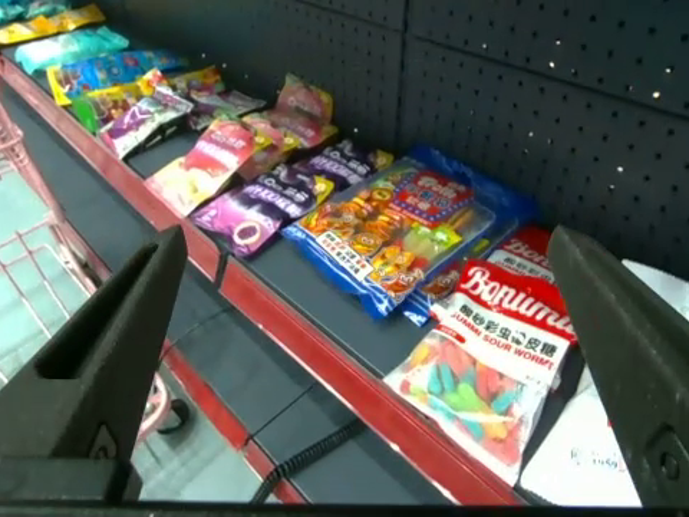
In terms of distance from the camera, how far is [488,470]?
14.83 inches

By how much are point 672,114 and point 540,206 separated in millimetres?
163

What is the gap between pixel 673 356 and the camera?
3.37 inches

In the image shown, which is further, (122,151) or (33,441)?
(122,151)

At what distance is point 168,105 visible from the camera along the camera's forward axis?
2.459ft

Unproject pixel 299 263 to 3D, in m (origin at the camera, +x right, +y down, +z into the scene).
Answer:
(-0.049, 0.007, 0.528)

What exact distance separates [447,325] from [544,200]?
0.23 m

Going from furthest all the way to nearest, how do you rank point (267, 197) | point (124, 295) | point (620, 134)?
point (267, 197) > point (620, 134) > point (124, 295)

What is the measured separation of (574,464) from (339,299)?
0.25 m

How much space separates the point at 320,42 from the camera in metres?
0.69

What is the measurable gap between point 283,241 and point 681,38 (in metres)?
0.41

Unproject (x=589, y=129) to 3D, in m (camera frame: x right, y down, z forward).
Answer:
(0.244, -0.127, 0.479)

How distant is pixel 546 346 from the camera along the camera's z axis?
1.315 feet

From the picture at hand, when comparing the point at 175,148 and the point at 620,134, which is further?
the point at 175,148

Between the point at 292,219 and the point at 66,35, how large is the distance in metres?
0.81

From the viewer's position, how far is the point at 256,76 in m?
0.85

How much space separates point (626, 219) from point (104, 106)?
0.78 meters

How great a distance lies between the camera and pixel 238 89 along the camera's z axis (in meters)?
0.91

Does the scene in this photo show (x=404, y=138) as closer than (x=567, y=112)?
No

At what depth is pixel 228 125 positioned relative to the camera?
681 mm

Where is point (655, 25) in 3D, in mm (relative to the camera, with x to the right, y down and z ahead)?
(257, -193, 400)

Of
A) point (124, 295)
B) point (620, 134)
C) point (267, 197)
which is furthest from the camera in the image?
point (267, 197)

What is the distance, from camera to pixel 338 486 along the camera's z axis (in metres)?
0.77
